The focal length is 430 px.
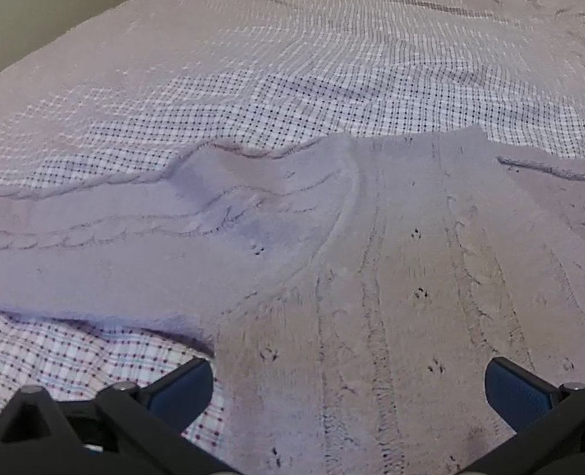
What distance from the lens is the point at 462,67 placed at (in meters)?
0.475

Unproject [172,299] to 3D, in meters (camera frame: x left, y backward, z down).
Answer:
(0.067, -0.226, 0.033)

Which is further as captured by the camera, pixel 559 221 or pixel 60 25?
pixel 60 25

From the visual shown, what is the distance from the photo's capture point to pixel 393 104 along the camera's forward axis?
39.6cm

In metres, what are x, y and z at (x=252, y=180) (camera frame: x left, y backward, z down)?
(0.029, -0.306, -0.042)

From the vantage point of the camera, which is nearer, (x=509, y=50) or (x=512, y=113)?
(x=512, y=113)

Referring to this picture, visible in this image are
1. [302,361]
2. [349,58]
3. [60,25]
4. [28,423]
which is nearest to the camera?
[28,423]

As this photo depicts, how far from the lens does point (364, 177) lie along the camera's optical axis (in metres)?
0.306

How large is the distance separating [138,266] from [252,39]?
16.93 inches

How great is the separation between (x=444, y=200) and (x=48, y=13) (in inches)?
81.93

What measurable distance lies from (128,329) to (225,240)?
8.3cm

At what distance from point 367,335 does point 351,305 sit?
20mm

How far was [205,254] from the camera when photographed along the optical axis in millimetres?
253

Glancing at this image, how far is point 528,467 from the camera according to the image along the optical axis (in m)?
0.056

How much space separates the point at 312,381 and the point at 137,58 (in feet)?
1.700

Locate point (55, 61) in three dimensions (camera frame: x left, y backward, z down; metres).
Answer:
(0.410, -0.588, -0.299)

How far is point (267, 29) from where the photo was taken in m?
0.594

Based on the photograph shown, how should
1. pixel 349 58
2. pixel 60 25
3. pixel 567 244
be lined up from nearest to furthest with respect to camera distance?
pixel 567 244 < pixel 349 58 < pixel 60 25

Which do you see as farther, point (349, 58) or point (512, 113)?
point (349, 58)

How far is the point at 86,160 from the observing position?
0.334 metres

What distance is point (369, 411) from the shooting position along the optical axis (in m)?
0.174

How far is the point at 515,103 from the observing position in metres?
0.403

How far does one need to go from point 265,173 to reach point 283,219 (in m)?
0.058
